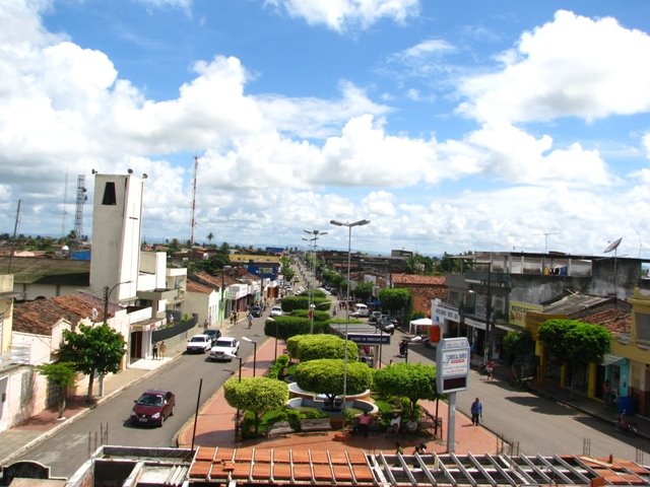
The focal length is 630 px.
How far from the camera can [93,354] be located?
84.9 feet

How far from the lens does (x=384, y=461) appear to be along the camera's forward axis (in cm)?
1602

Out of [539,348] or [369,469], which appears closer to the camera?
[369,469]

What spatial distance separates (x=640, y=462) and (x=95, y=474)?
16.6 m

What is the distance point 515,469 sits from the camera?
15820 millimetres

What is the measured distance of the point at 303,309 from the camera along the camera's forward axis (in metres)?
54.5

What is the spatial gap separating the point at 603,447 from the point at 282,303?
38.2 m

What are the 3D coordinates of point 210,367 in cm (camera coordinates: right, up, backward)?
(-691, -752, -3812)

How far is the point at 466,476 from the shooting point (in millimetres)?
15344

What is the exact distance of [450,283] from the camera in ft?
177

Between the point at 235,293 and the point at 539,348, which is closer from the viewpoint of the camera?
the point at 539,348

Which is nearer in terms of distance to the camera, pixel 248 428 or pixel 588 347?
pixel 248 428

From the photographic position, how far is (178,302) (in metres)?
53.2

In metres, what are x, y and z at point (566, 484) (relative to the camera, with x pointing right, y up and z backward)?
(5.84, -5.84, -15.27)

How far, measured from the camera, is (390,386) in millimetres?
22578

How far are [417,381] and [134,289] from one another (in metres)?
24.3

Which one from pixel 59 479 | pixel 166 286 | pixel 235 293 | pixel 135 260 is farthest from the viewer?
pixel 235 293

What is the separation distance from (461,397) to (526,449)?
9.04m

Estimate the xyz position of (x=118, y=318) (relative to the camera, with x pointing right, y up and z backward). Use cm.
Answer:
(-1133, -409, -3456)

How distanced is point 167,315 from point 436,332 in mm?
21895

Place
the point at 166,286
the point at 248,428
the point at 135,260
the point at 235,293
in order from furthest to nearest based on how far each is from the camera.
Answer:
1. the point at 235,293
2. the point at 166,286
3. the point at 135,260
4. the point at 248,428

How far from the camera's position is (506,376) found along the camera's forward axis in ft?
122

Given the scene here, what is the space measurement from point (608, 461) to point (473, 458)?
12.3 feet
